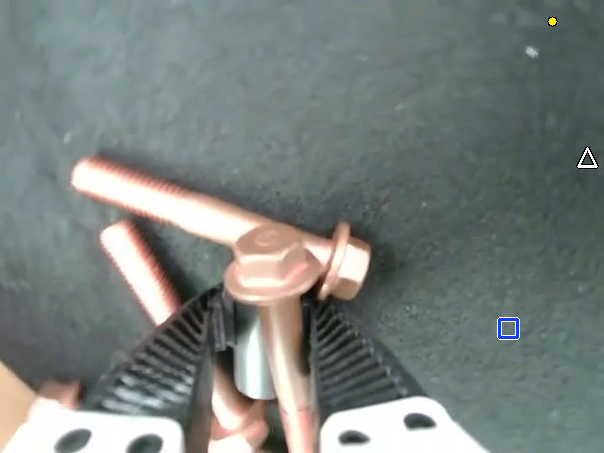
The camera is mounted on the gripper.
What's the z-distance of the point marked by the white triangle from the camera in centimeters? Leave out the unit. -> 11.0
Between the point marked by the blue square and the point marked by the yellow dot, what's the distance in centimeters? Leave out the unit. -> 8.6
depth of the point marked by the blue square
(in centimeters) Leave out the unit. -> 13.2
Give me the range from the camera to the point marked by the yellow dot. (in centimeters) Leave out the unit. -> 9.8
